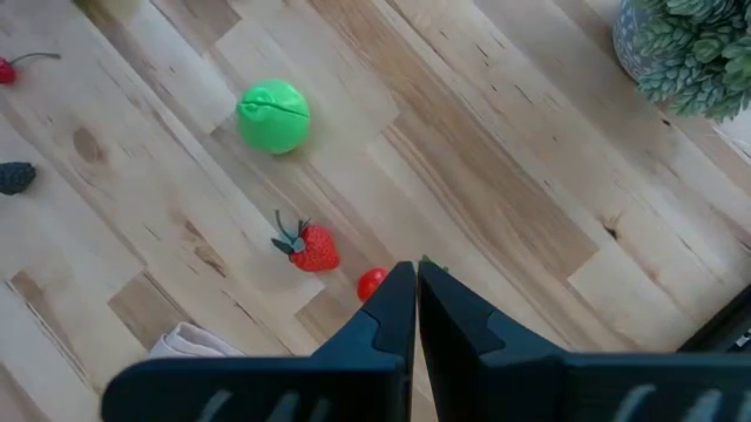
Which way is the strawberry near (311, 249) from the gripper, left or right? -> left
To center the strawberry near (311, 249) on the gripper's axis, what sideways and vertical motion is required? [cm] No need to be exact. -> 6 left; 6 down
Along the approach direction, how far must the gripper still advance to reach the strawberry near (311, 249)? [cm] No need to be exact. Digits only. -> 14
